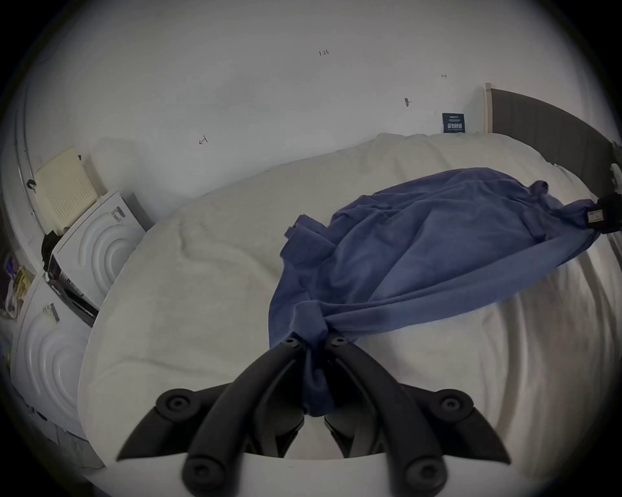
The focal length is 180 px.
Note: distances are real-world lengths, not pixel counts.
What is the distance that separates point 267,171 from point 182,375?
2.390 feet

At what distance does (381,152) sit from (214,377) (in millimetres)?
700

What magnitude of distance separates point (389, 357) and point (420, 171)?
1.400ft

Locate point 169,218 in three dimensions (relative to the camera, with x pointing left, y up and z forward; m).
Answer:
(0.665, 0.141, 0.692)

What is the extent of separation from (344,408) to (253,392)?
0.142 ft

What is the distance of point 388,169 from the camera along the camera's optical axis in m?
0.429

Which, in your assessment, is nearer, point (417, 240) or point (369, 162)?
point (417, 240)

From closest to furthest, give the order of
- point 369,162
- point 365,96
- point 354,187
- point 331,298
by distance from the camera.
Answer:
point 331,298
point 354,187
point 369,162
point 365,96

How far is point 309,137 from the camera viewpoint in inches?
28.75

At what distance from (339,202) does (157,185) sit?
3.499 ft

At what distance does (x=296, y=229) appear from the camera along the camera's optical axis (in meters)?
0.221

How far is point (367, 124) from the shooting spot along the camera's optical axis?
0.696 meters

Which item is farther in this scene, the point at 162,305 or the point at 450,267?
the point at 162,305

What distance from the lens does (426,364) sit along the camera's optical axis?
133 millimetres

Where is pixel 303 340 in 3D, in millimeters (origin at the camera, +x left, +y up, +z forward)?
(4, -51, 95)

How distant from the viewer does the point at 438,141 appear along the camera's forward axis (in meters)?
0.555

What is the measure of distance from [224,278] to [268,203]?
238 millimetres

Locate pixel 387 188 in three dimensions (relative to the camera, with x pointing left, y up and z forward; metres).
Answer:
(-0.150, 0.119, 0.331)

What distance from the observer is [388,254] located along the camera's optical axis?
197 mm

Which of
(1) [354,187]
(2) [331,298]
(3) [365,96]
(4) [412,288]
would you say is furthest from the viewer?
(3) [365,96]

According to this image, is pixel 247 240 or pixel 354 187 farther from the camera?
pixel 354 187

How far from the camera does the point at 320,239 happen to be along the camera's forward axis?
220mm

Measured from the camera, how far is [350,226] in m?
0.249
